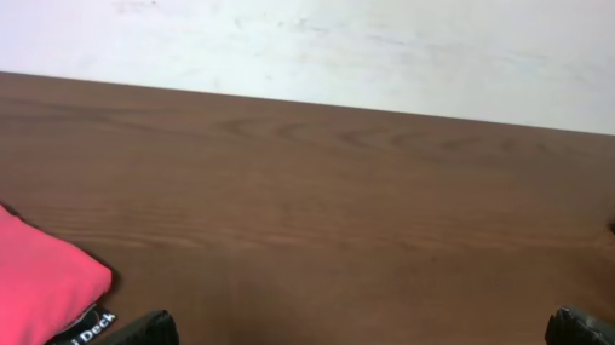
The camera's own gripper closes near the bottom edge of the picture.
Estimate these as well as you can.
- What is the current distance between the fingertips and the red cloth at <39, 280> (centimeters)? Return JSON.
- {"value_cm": 37.6}
